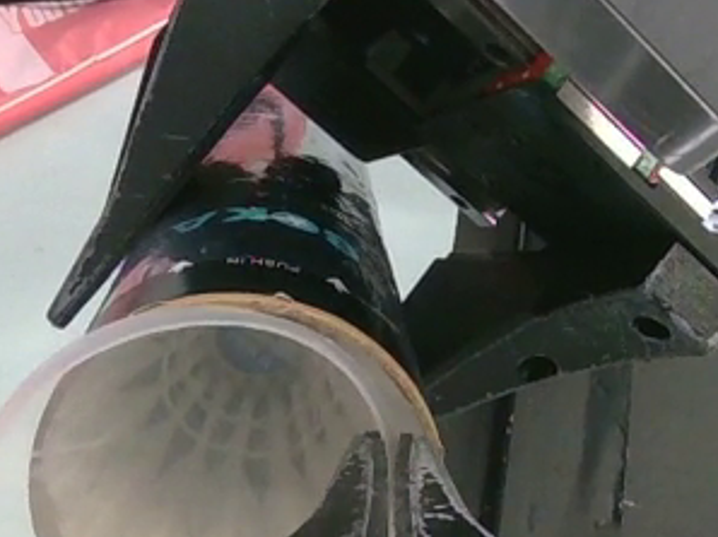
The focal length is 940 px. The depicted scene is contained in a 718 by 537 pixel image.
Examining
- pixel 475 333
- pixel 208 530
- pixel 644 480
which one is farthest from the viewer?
pixel 644 480

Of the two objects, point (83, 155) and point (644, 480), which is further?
point (83, 155)

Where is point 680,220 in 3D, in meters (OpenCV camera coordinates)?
(0.057, -0.008, 0.165)

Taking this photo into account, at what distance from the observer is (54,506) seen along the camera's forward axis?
15.6 cm

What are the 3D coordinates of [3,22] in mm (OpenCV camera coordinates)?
(-197, -136, 539)

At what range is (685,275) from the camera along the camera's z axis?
16.6 cm

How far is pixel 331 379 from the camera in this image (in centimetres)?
15.1

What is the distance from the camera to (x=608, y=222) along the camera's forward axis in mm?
172

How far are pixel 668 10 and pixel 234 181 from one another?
0.353ft

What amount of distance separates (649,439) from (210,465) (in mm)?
350

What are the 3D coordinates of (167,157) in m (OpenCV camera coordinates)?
(-0.037, -0.021, 0.188)

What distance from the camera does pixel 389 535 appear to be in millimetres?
98

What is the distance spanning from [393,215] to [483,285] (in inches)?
12.50

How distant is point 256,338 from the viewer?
160 mm

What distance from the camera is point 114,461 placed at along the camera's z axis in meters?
0.161

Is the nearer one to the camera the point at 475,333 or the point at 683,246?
the point at 683,246

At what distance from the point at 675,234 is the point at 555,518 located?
1.021ft

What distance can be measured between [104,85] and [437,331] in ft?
1.263

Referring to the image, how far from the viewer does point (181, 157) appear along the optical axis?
187 mm

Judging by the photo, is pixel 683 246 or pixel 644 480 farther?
pixel 644 480

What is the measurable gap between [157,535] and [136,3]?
17.51 inches

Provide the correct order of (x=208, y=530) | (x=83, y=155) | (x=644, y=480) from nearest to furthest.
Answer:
(x=208, y=530) → (x=644, y=480) → (x=83, y=155)

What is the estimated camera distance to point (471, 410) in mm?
470
